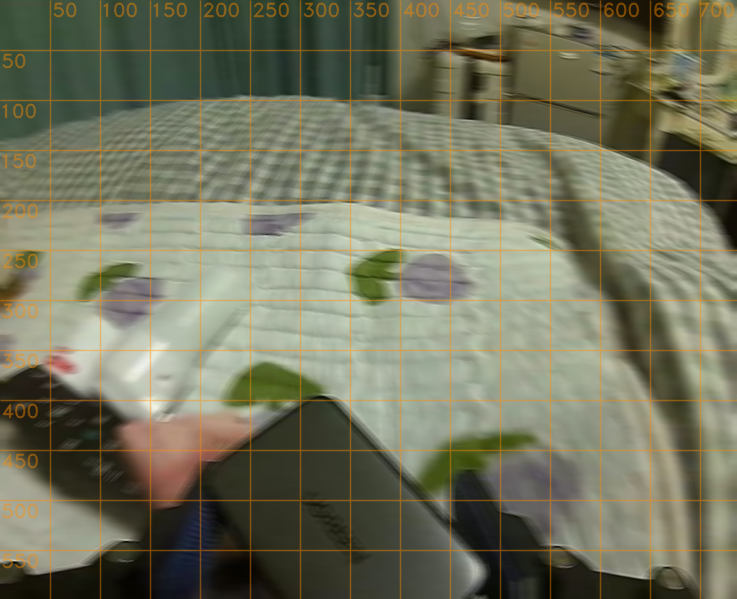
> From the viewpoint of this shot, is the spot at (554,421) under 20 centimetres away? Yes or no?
yes
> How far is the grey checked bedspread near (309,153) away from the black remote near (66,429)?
29.1 centimetres
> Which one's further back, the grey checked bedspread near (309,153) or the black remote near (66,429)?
the grey checked bedspread
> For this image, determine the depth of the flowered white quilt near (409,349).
21.1 centimetres
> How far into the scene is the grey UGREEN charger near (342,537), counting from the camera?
7.8 centimetres
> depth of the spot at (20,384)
14.2 centimetres
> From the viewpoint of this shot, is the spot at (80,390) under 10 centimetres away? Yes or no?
no
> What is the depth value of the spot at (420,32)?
167.1 centimetres
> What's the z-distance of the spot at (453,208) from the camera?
29.6 centimetres
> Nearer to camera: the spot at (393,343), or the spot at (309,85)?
the spot at (393,343)
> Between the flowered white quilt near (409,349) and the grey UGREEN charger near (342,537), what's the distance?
13.8 centimetres
